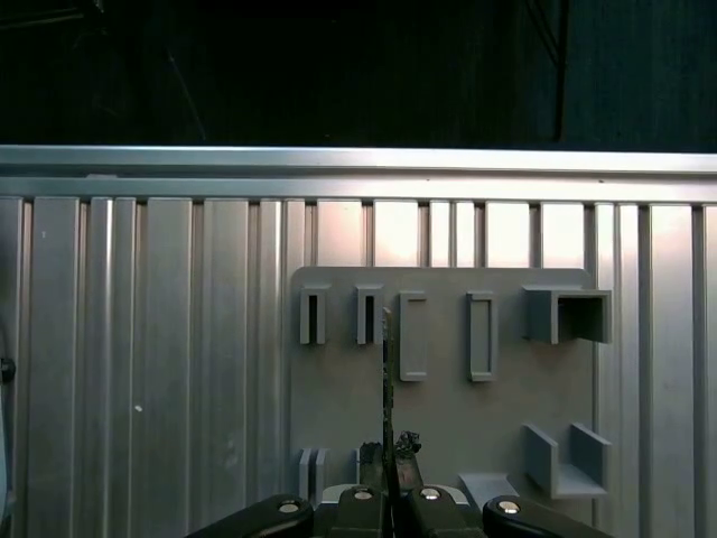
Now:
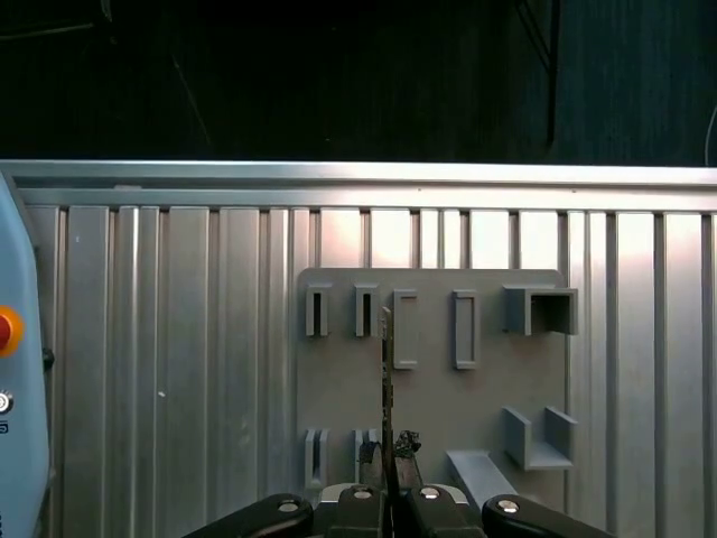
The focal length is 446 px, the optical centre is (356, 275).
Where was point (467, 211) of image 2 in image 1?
[483, 203]
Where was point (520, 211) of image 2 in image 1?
[542, 203]
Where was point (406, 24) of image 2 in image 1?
[408, 16]
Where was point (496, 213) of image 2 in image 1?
[515, 205]
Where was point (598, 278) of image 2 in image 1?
[630, 279]
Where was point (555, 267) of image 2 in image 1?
[581, 266]
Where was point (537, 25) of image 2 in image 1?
[544, 17]
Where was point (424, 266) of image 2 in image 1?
[433, 264]
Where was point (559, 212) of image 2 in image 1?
[585, 204]
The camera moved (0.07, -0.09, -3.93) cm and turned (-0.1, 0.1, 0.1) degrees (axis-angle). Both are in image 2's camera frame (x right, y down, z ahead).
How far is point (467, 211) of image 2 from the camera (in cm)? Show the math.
In image 1: (483, 203)
Lens distortion: small
Without the rotation = (483, 203) rotated by (0.1, -0.1, -0.1) degrees = (482, 202)
Disparity in x = 482 - 467 = 15 px
Pixels from centre = 482 - 356 = 126 px
Depth = (focal length * move right - pixels from centre * move ahead) / disparity = (446 * 0.07 - 126 * (-3.93)) / 15 = (31.22 - (-495.18)) / 15 = 526.4 / 15 = 35.1 cm
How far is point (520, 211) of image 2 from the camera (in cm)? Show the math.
In image 1: (542, 203)
Lens distortion: small
Without the rotation = (542, 203) rotated by (0.1, -0.1, -0.1) degrees = (541, 202)
Disparity in x = 541 - 520 = 21 px
Pixels from centre = 541 - 356 = 185 px
Depth = (focal length * move right - pixels from centre * move ahead) / disparity = (446 * 0.07 - 185 * (-3.93)) / 21 = (31.22 - (-727.05)) / 21 = 758.27 / 21 = 36.1 cm
